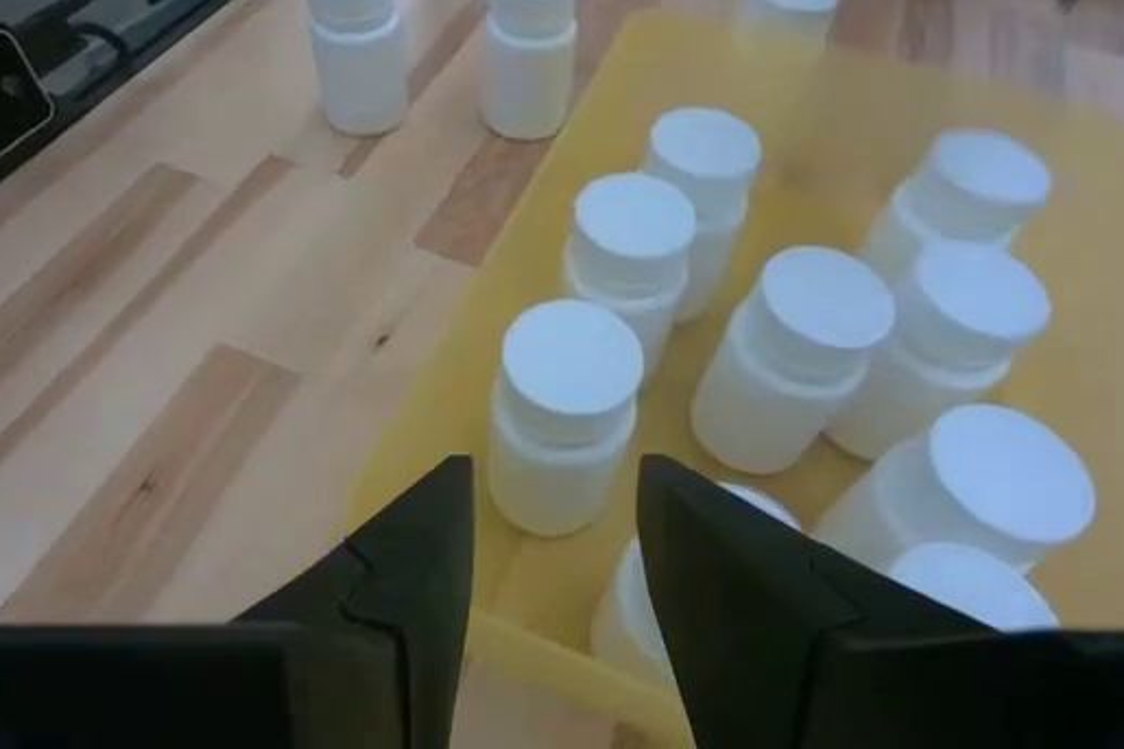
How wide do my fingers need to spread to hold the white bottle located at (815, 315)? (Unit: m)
Roughly 0.04 m.
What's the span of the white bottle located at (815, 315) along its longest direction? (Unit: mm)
Best guess, 74 mm.
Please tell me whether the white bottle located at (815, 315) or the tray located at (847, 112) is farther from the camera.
The tray, I'd say.
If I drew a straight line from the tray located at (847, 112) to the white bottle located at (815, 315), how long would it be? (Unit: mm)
I get 145 mm.
